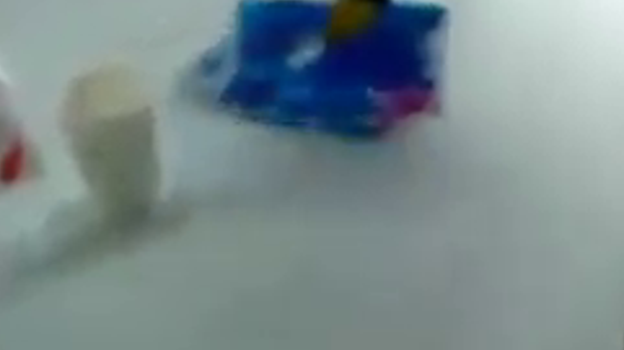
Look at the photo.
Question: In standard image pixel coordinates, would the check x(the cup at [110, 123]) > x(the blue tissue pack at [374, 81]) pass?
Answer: no

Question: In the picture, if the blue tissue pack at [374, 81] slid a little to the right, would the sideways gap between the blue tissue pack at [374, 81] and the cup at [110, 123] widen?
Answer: yes

